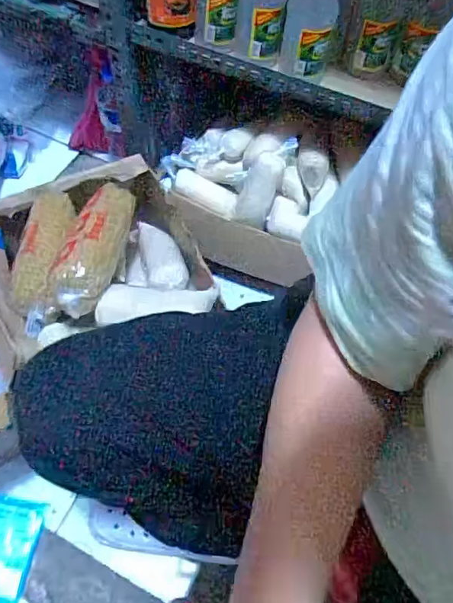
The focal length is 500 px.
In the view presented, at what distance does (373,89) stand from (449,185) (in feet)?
1.661

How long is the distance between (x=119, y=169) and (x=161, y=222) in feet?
0.369

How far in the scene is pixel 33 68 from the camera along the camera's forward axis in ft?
3.053

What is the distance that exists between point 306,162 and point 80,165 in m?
0.574

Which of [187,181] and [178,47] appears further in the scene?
[187,181]

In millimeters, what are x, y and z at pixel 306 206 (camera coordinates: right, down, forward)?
(130, -157, 789)

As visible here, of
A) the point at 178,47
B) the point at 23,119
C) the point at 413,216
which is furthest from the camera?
the point at 23,119

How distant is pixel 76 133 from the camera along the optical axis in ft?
3.513

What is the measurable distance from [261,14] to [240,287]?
494mm

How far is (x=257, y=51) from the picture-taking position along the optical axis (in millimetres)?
635

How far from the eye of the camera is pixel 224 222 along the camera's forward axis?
0.816m

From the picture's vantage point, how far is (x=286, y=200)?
0.785 m

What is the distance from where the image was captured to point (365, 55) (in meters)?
0.607

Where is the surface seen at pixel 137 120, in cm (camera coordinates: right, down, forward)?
(-15.9, -32.9, 85.5)

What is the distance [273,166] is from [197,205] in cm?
14.6

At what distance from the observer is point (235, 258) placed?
2.824 ft

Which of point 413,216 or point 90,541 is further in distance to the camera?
point 90,541

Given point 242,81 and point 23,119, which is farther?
point 23,119

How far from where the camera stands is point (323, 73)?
24.44 inches

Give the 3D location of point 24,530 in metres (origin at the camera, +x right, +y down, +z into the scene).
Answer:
(-0.279, 0.306, 0.768)

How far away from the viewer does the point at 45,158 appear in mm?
1072

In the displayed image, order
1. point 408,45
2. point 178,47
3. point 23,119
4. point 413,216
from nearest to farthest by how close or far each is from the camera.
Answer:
point 413,216 → point 408,45 → point 178,47 → point 23,119

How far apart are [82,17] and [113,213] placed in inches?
12.76
